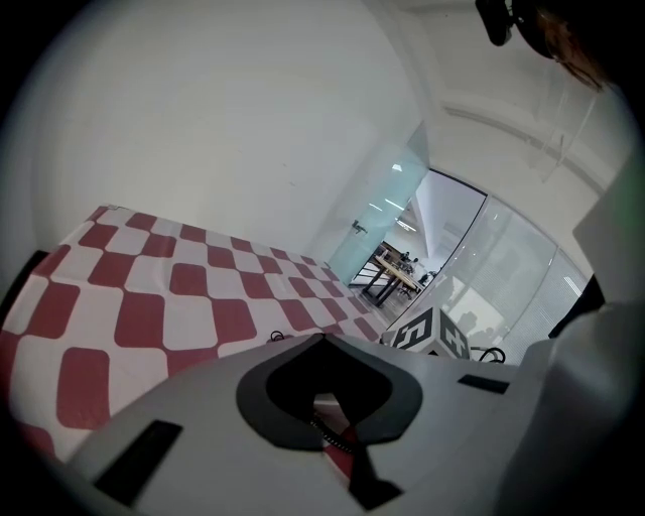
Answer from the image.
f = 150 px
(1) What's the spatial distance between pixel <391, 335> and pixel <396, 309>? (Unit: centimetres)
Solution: approx. 349.6 cm
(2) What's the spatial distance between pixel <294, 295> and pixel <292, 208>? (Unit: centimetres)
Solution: approx. 88.4 cm
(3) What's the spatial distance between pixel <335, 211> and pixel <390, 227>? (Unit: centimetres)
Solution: approx. 107.7 cm
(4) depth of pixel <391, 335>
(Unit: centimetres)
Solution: approx. 16.9 cm
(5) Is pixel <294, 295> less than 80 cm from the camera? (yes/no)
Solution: yes
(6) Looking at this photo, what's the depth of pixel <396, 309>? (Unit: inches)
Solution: approx. 122.6 in
